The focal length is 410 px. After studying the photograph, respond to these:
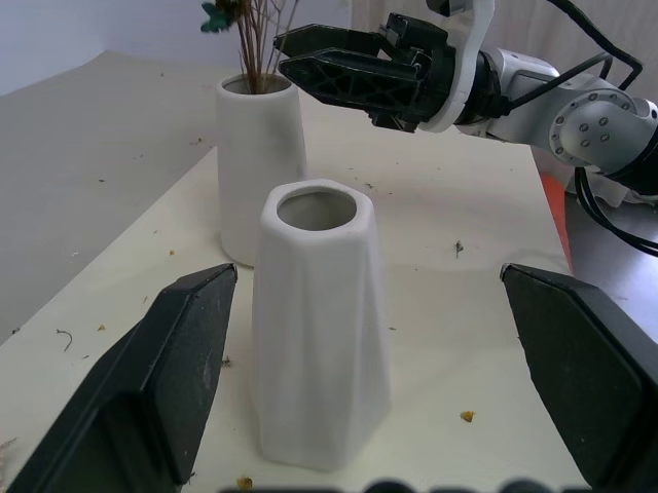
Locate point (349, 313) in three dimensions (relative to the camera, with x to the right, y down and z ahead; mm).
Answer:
(8, 26, 156)

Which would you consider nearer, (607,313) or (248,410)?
(607,313)

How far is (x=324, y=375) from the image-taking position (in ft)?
0.550

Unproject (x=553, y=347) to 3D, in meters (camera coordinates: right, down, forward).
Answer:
(0.045, 0.020, 0.081)

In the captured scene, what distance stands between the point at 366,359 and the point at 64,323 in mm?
225

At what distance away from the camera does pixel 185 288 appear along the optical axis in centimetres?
8.0

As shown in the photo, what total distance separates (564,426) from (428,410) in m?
0.169

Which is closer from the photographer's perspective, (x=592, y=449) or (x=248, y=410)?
(x=592, y=449)

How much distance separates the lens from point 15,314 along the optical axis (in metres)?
0.285

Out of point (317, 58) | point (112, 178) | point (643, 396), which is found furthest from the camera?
point (112, 178)

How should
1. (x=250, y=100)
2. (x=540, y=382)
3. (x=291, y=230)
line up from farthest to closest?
1. (x=250, y=100)
2. (x=291, y=230)
3. (x=540, y=382)

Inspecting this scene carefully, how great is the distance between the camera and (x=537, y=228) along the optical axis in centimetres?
38.3

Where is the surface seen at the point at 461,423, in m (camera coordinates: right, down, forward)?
(0.076, 0.101, 0.227)

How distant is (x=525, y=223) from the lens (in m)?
0.389

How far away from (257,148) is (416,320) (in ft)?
0.533

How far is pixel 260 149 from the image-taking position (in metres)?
0.271

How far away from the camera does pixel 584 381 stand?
0.071m

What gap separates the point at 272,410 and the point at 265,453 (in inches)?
1.59

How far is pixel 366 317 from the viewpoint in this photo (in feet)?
0.540

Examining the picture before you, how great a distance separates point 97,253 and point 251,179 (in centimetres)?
16.2

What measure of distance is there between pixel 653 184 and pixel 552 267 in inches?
3.65

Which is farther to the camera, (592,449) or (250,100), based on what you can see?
(250,100)

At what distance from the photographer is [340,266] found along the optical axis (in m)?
0.144
